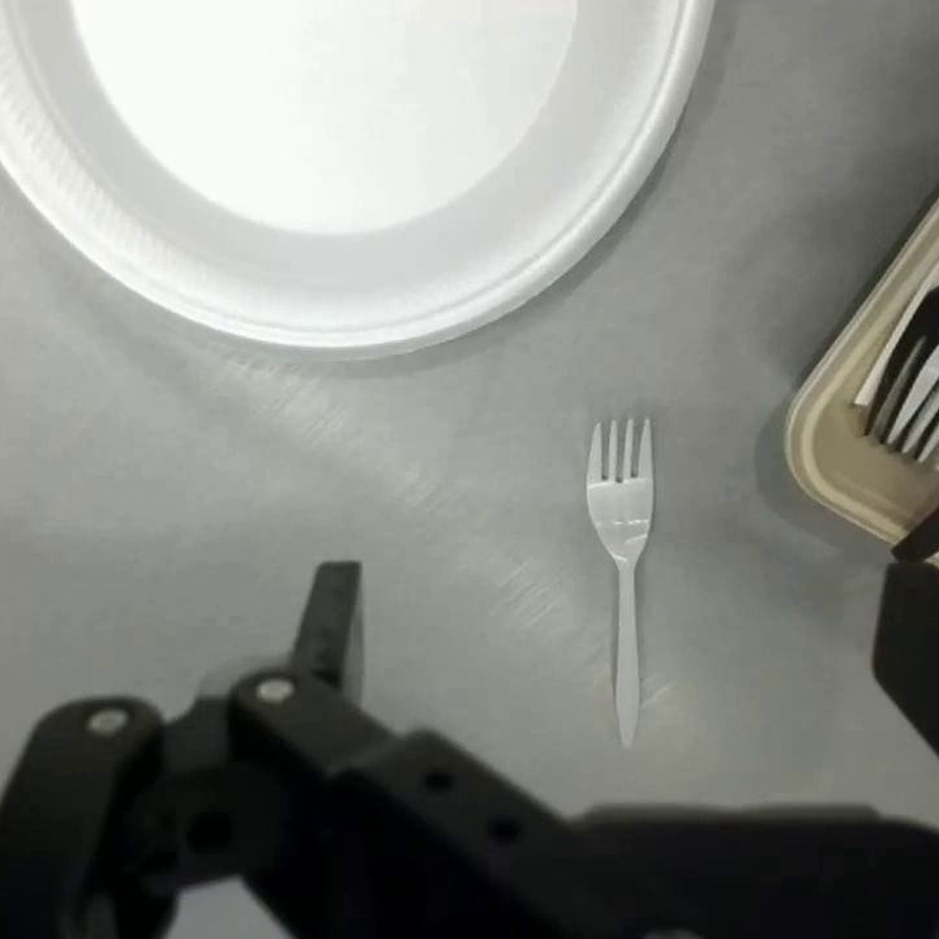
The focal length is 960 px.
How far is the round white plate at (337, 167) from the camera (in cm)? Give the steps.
True span ≈ 19.2 cm
Edges: (12, 178), (644, 178)
Span in the image = 644 - 12 = 632 px
Depth = focal length × true span / span in the image = 960 × 19.2 / 632 = 29.2 cm
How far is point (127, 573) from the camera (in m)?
0.367
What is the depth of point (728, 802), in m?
0.403
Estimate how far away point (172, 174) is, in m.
0.308
